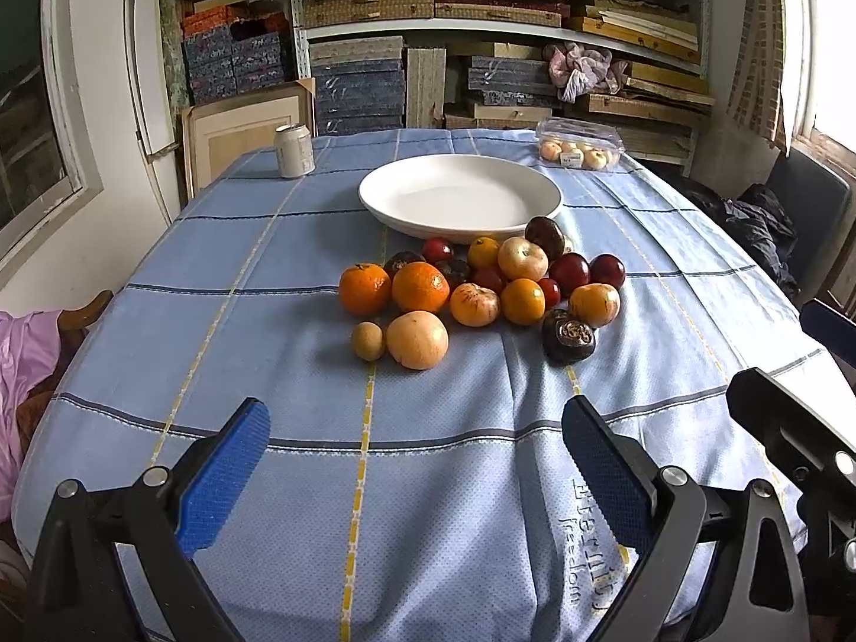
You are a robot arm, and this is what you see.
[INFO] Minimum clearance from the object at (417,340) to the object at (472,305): 2.2 centimeters
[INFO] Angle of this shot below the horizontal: 43 degrees
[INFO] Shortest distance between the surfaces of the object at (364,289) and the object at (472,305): 5.1 centimeters
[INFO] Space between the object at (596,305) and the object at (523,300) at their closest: 2.4 centimeters
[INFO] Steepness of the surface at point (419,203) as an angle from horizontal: 1 degree
